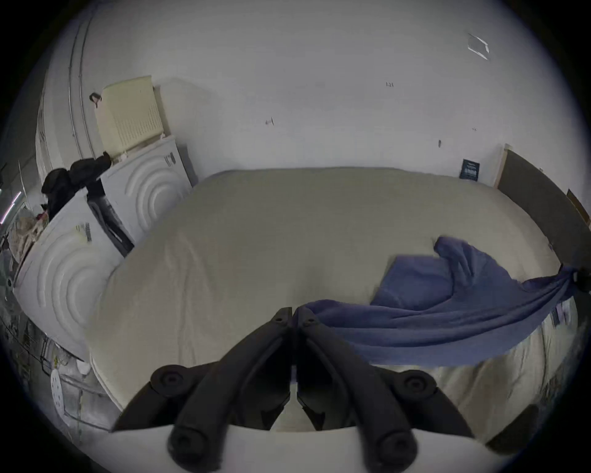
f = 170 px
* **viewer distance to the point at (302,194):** 0.64 meters
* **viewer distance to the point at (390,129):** 0.72 meters
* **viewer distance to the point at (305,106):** 0.72 meters
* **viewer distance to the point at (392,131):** 0.72 meters
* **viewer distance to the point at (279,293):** 0.34 meters
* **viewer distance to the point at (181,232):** 0.54 meters
